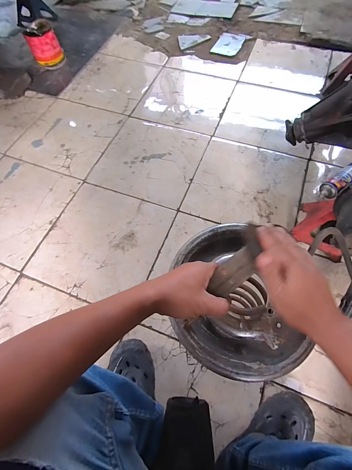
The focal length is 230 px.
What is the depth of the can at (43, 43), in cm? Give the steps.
Opposite edges: (32, 22), (55, 68)
Physical size ≈ 27.8 cm
Size in pixels = √((55 - 32)² + (68 - 22)²) = 51 px
Distance from the camera = focal length × physical size / size in pixels = 230 × 27.8 / 51 = 125.4 cm
